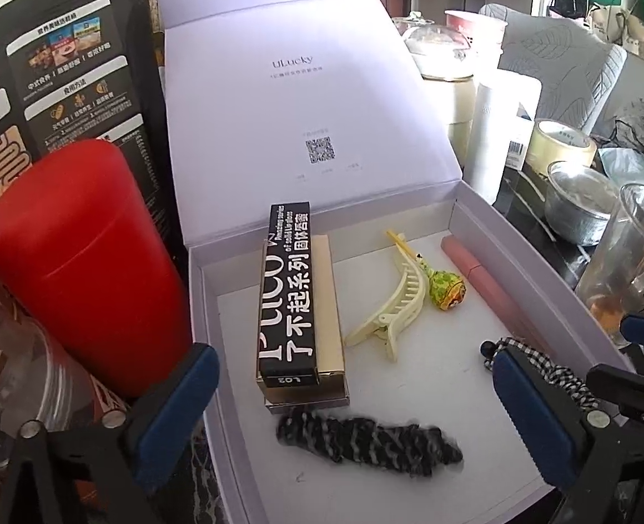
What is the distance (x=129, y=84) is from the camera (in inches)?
7.71

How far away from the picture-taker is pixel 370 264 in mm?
272

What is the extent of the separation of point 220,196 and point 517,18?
0.782m

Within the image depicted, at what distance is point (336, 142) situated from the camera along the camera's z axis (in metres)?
0.245

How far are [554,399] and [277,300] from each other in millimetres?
127

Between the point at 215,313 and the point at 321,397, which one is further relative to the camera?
the point at 215,313

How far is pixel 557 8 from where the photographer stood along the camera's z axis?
1.053 meters

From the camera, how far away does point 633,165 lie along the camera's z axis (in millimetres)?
1100

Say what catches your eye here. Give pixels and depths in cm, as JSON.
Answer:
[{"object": "lavender box", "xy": [516, 265], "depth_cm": 21.7}, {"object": "polka-dot scrunchie", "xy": [368, 439], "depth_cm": 16.7}]

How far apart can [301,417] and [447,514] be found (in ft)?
0.342

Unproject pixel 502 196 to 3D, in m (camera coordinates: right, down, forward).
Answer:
(0.198, -0.072, 0.334)

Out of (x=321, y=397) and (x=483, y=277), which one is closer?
(x=321, y=397)

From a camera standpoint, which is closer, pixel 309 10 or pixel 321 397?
pixel 321 397

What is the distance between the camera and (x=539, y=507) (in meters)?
0.132

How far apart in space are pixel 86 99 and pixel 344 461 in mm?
291

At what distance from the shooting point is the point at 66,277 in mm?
125

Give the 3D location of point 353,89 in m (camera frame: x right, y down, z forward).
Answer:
(0.024, -0.141, 0.254)

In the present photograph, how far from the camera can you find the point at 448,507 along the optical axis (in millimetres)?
145
